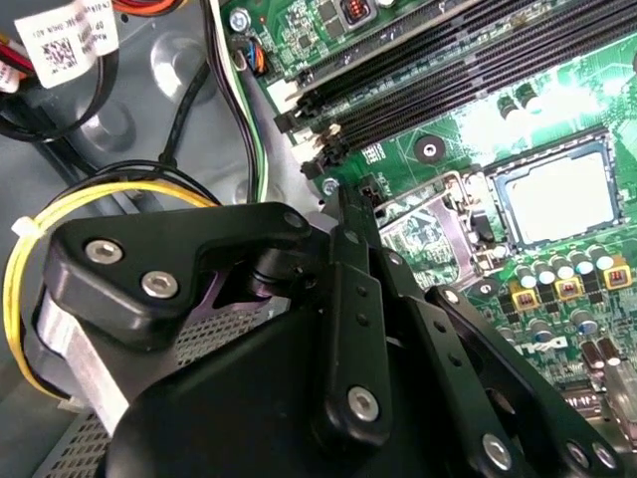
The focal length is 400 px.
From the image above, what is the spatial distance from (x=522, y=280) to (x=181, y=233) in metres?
0.147

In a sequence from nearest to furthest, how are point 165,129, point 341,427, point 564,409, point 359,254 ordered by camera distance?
1. point 341,427
2. point 564,409
3. point 359,254
4. point 165,129

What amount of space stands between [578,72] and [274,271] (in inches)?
4.77

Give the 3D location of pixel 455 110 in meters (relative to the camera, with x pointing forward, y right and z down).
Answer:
(0.143, 0.050, -0.046)

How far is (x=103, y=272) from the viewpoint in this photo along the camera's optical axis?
6.9cm

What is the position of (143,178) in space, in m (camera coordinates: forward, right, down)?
(0.128, -0.057, -0.019)

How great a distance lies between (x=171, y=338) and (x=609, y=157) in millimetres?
157

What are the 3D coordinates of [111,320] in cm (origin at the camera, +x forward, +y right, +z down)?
(6.8, -3.6, 1.5)

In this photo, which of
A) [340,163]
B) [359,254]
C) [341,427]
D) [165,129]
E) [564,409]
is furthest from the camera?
[165,129]

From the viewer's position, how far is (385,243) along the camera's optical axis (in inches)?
7.16

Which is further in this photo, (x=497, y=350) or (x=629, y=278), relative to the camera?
(x=629, y=278)

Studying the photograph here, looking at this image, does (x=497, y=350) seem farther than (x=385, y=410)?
Yes

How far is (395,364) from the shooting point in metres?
0.089

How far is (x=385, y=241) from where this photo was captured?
18.2cm

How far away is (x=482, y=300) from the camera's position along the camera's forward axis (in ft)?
0.625

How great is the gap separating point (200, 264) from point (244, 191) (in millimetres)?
110

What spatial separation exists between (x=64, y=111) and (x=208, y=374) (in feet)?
0.583

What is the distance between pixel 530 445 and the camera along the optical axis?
0.086 m

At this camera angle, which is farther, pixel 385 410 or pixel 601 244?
pixel 601 244

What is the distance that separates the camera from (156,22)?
0.512 ft

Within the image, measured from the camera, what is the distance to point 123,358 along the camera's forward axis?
0.225 ft

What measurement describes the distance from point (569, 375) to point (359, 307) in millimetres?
181

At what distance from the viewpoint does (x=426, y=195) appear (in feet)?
0.539
